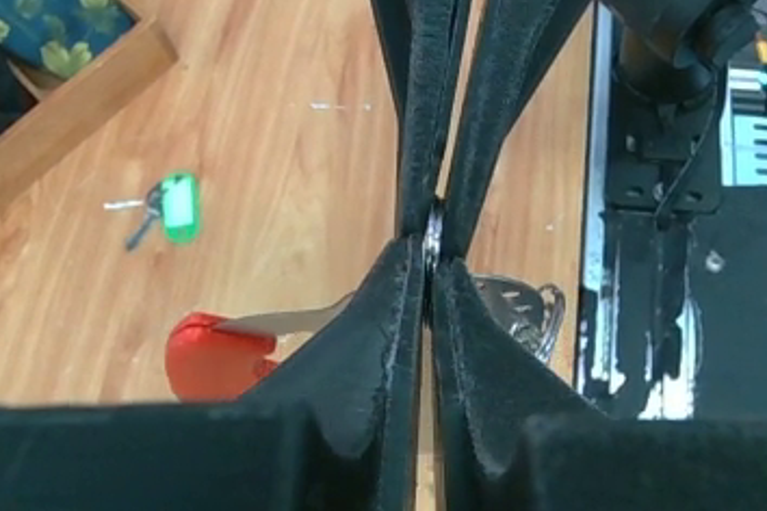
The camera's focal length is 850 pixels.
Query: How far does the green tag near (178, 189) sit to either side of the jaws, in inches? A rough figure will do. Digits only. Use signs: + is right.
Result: -7
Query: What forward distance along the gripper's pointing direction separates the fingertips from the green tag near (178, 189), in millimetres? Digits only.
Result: 251
